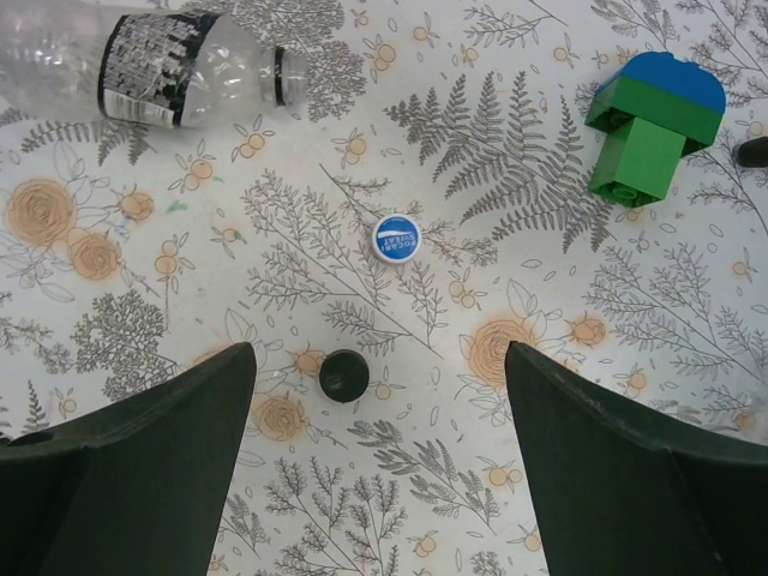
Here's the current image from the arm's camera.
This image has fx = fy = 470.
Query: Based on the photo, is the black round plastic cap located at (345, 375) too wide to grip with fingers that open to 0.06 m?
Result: nope
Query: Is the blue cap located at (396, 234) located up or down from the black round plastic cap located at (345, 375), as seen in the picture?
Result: up
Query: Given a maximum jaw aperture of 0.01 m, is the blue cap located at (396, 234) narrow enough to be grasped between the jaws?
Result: nope
